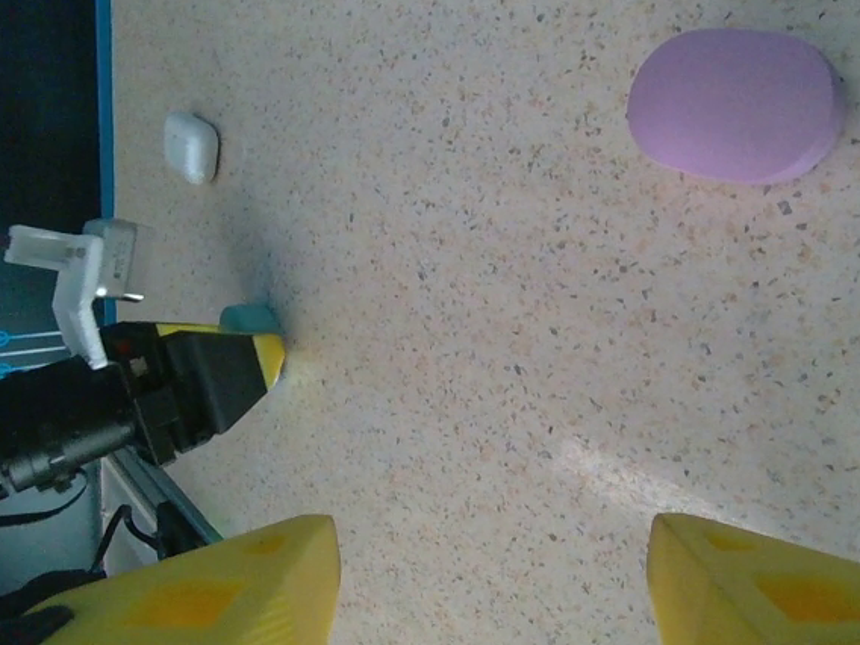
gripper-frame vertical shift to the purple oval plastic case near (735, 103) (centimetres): 5.5 up
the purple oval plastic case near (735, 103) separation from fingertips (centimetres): 13.8
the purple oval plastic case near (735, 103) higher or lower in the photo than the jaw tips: higher
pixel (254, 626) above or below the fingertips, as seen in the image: below
